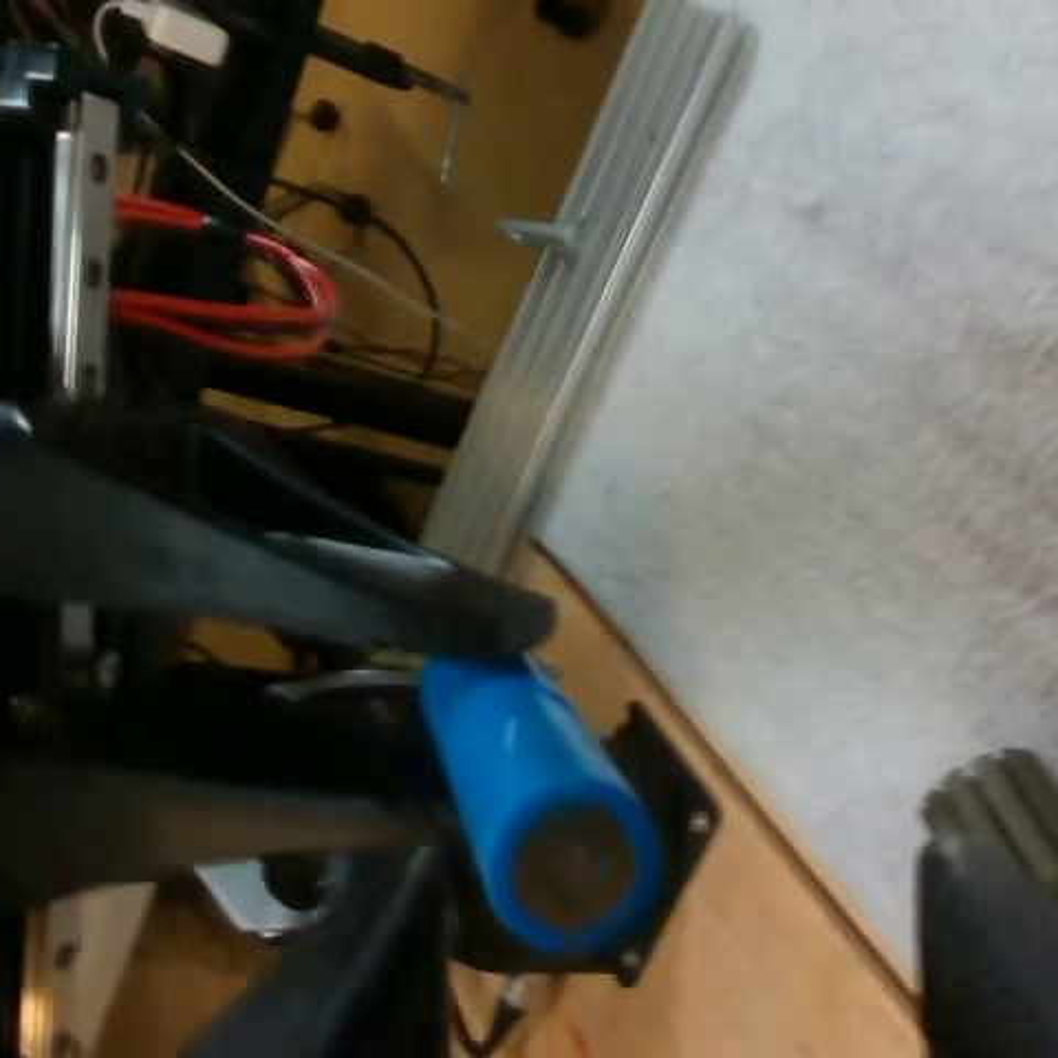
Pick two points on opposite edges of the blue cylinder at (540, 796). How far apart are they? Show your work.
True span ≈ 1.8 cm
Opposite edges: (464, 824), (616, 770)
Apparent span = √((616 − 464)² + (824 − 770)²) = 161 px
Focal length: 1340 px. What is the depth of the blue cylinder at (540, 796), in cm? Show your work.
Distance = focal length × true span ÷ apparent span = 1340 × 1.8 ÷ 161 = 15.0 cm
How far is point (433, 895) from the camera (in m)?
0.10
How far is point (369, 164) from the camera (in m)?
2.80
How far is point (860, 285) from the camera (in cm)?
51.6
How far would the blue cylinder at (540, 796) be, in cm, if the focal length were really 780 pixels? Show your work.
Distance = focal length × true span ÷ apparent span = 780 × 1.8 ÷ 161 = 8.7 cm
